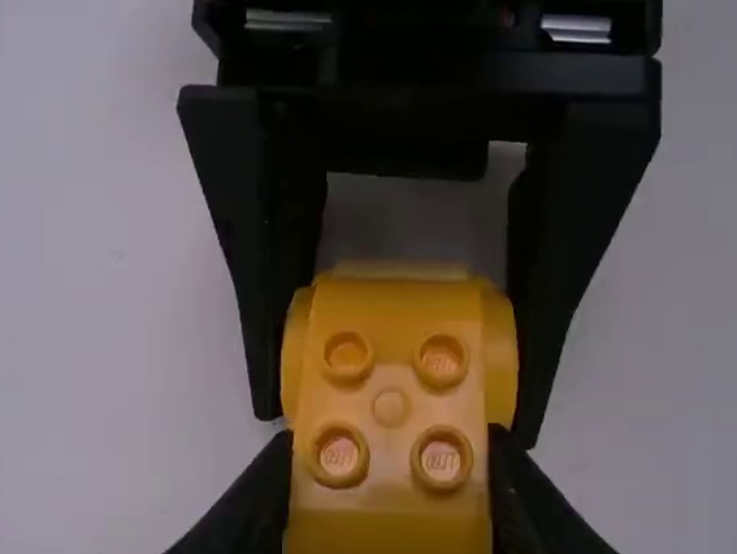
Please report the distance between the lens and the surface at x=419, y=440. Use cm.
8.1
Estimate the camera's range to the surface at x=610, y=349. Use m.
0.142
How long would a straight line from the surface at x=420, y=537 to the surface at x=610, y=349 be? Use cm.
9.1
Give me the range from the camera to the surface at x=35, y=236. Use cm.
17.0
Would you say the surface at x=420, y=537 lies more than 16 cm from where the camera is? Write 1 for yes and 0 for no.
0
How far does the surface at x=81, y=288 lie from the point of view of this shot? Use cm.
15.9
